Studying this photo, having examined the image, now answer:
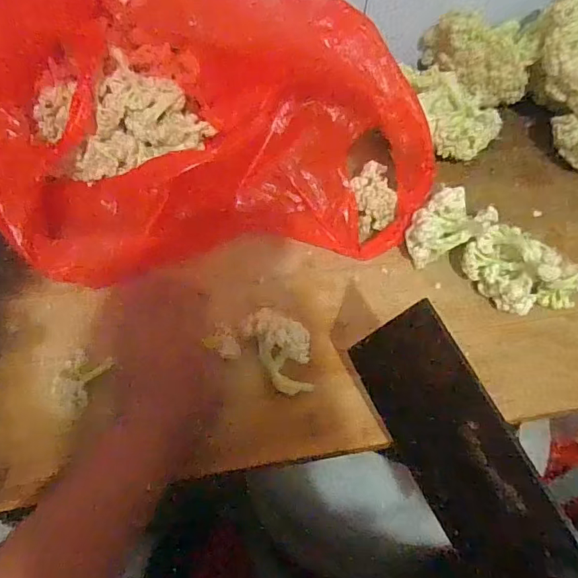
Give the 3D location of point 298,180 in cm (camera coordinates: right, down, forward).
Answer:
(0.9, -12.6, 55.0)

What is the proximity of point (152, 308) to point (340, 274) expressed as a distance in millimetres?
218

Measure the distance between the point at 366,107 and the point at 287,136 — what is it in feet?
0.309

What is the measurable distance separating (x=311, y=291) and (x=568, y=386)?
0.876ft

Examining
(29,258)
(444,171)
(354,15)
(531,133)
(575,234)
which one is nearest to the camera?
(29,258)

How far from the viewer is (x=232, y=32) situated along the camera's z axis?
0.503 m

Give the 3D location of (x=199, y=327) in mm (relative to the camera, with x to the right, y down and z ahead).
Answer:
(-91, 40, 471)

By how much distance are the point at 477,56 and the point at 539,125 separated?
176 mm

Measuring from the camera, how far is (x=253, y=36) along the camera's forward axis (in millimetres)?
503

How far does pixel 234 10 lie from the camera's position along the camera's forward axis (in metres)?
0.488

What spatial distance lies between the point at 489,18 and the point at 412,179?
466 mm

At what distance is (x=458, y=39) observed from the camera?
688mm

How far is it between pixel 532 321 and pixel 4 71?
0.577m

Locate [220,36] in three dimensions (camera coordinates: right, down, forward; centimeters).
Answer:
(-7.5, -27.6, 50.8)

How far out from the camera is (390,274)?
21.95 inches

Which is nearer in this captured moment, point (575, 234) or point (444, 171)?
point (575, 234)

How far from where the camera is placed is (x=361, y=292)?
1.778 ft

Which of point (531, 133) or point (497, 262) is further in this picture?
point (531, 133)

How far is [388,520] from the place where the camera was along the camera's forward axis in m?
0.543

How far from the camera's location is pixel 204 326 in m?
0.473

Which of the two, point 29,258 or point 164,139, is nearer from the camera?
point 29,258

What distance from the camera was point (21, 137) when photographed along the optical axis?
39.7cm

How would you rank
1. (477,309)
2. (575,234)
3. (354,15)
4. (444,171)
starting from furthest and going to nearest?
1. (444,171)
2. (575,234)
3. (477,309)
4. (354,15)
